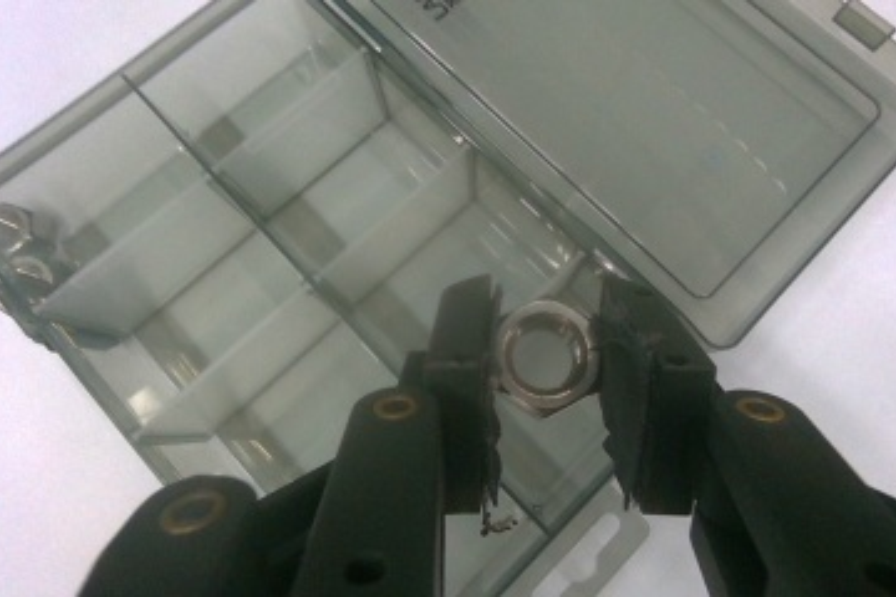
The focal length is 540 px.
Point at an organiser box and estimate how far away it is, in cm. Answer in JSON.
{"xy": [275, 175], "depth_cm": 18.7}
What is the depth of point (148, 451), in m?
0.15
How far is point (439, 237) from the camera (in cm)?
20.1
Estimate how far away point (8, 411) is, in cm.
18.9
